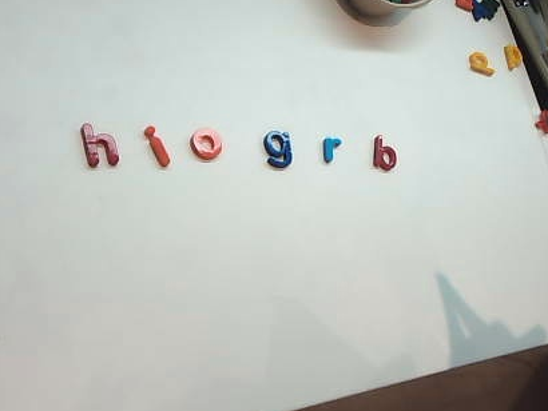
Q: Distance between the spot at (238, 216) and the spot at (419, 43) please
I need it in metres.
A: 0.310
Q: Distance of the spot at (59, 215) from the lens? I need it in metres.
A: 0.426
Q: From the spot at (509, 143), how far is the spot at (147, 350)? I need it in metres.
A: 0.455
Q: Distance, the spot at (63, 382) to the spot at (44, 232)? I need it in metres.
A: 0.098
